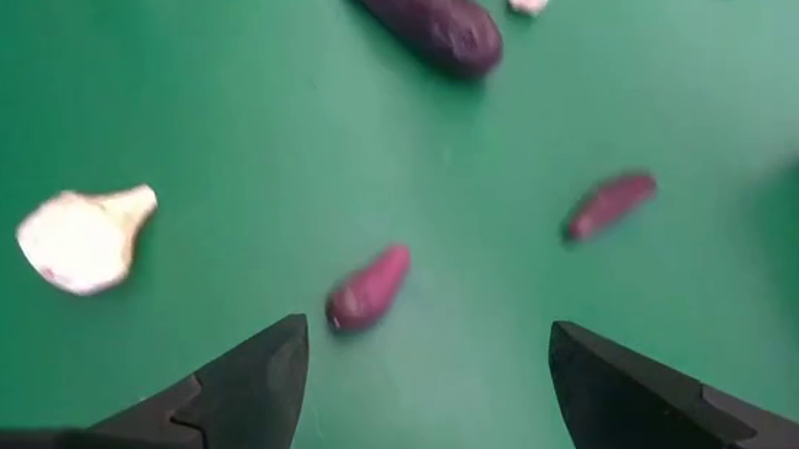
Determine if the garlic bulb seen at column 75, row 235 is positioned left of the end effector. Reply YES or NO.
YES
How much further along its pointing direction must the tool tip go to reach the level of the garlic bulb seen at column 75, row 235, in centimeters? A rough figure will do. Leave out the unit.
10
